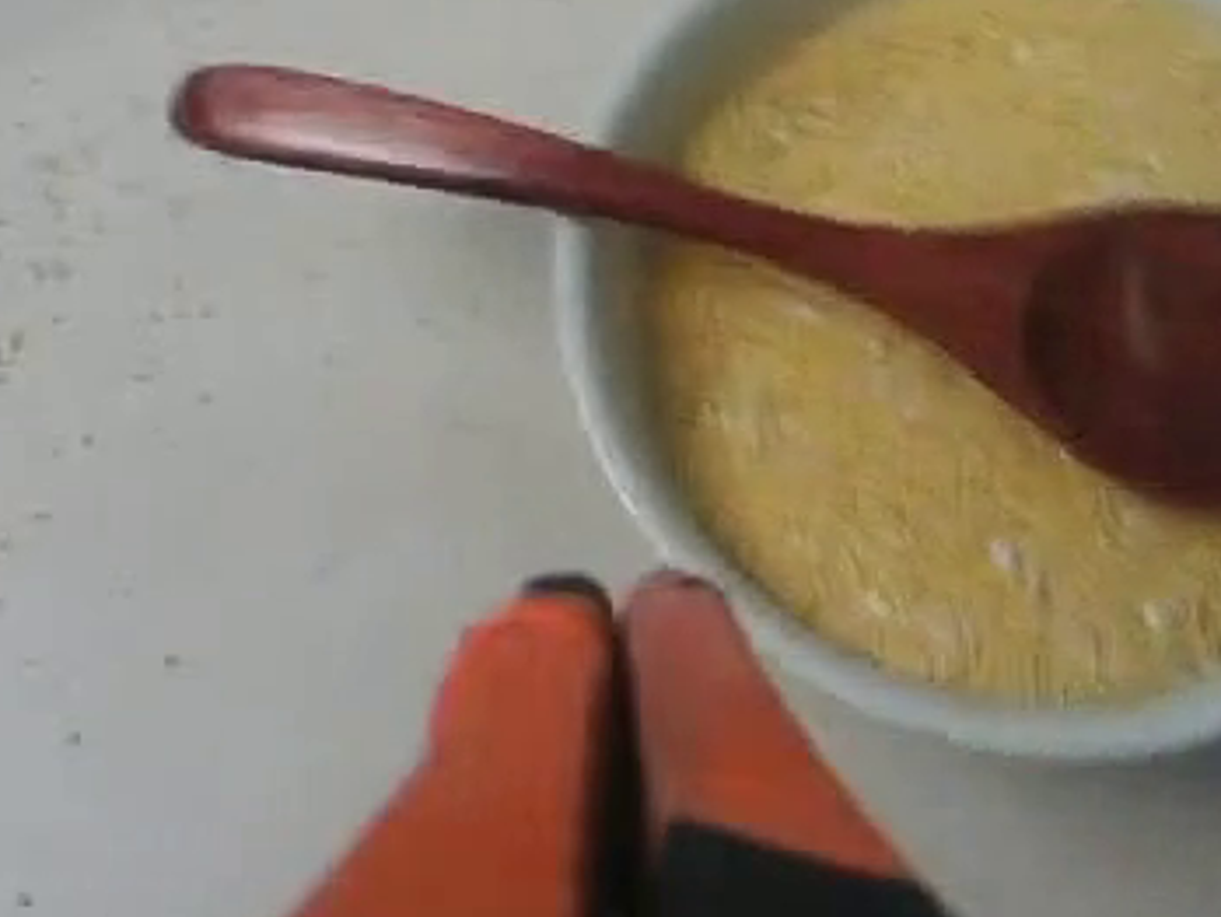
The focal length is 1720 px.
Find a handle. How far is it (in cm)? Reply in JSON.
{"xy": [281, 117], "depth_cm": 25.3}
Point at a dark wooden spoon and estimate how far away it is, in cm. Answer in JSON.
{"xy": [1215, 355], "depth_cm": 22.5}
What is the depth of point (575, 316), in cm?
24.1
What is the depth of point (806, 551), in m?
0.242
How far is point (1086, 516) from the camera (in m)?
0.237
